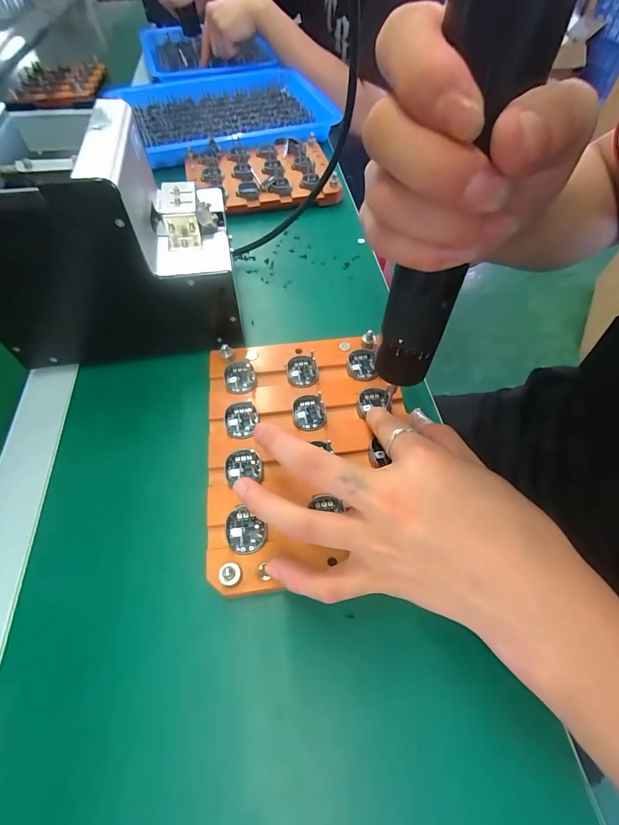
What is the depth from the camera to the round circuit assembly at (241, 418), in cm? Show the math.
Opposite edges: (241, 402), (241, 439)
Real size across the line of sight ≈ 2.7 cm
Apparent size = 439 - 402 = 37 px
Focal length ≈ 360 px
Distance from the camera = focal length × real size / apparent size = 360 × 2.7 / 37 = 26.3 cm
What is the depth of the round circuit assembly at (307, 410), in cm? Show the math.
Opposite edges: (309, 394), (309, 432)
Real size across the line of sight ≈ 2.8 cm
Apparent size = 432 - 394 = 38 px
Distance from the camera = focal length × real size / apparent size = 360 × 2.8 / 38 = 26.5 cm
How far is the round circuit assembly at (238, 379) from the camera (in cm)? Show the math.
Opposite edges: (240, 359), (240, 394)
Real size across the line of sight ≈ 2.8 cm
Apparent size = 394 - 359 = 35 px
Distance from the camera = focal length × real size / apparent size = 360 × 2.8 / 35 = 28.8 cm
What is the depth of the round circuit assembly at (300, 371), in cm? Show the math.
Opposite edges: (301, 349), (300, 388)
Real size across the line of sight ≈ 3.1 cm
Apparent size = √((301 - 300)² + (388 - 349)²) = 39 px
Distance from the camera = focal length × real size / apparent size = 360 × 3.1 / 39 = 28.6 cm
